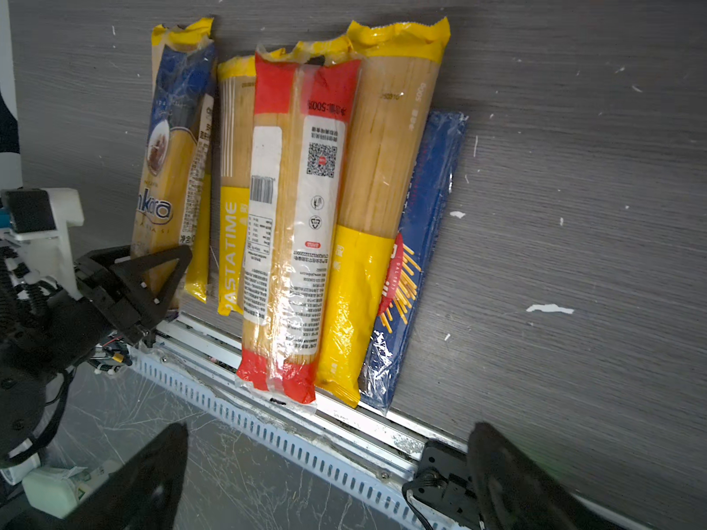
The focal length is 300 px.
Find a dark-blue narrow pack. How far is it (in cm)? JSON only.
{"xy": [420, 229], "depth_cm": 26.6}
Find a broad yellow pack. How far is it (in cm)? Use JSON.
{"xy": [381, 206], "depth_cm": 25.1}
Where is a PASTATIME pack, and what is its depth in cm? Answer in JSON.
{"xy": [232, 206], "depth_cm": 33.7}
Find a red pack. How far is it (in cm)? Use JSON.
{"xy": [293, 229], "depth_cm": 25.0}
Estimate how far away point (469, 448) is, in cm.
9.7
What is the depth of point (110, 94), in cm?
42.3
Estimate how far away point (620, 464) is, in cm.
26.4
